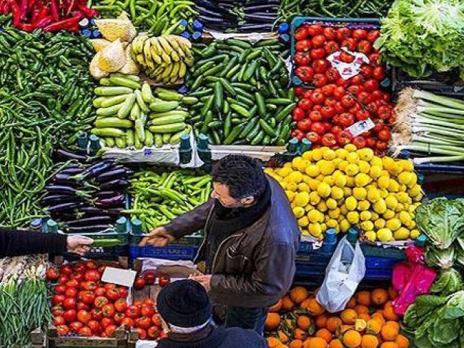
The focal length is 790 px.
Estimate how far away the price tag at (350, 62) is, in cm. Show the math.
Endpoints: (340, 77), (366, 55)
Actual size ≈ 26.2 cm
Size in the image = √((366 − 340)² + (77 − 55)²) = 34 px
Depth = focal length × actual size ÷ size in the image = 790 × 26.2 ÷ 34 = 608.8 cm
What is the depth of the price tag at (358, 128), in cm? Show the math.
Endpoints: (348, 132), (373, 122)
Actual size ≈ 20.2 cm
Size in the image = √((373 − 348)² + (132 − 122)²) = 27 px
Depth = focal length × actual size ÷ size in the image = 790 × 20.2 ÷ 27 = 591.0 cm
